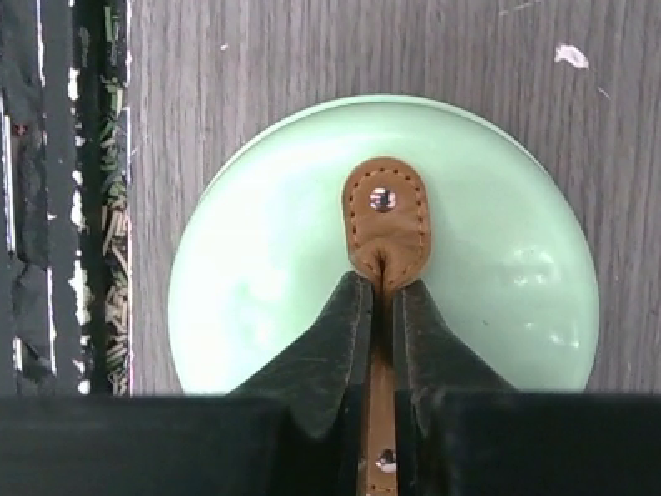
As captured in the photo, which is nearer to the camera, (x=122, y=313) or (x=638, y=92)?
(x=638, y=92)

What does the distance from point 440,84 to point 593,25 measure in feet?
0.141

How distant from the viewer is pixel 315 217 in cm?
15.3

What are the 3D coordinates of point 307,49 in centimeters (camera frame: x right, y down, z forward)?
(-0.6, -5.1, 16.7)

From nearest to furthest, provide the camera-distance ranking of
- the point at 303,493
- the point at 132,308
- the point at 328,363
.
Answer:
the point at 303,493 → the point at 328,363 → the point at 132,308

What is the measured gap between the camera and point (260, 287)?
15.9 centimetres

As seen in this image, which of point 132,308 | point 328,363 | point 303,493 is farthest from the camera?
point 132,308

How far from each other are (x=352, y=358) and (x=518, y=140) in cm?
9.8

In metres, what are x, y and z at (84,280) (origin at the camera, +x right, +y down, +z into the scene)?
(-0.066, 0.009, 0.184)

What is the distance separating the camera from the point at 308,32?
0.546ft

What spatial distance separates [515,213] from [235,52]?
8.2 centimetres

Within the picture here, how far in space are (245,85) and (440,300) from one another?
0.244 ft

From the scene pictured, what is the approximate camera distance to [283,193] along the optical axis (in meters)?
0.153

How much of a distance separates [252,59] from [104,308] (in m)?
0.079

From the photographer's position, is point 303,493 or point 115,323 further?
point 115,323

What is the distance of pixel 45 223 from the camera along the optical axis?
0.594 ft

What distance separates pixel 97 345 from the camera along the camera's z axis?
7.42 inches

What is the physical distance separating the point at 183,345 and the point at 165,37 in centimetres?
7.8

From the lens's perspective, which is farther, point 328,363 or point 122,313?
point 122,313

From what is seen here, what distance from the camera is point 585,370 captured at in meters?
0.156

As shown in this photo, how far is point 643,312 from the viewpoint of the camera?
0.582 ft

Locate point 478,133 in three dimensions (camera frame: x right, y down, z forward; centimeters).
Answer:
(3.4, -2.6, 14.6)

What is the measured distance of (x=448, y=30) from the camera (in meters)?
0.164
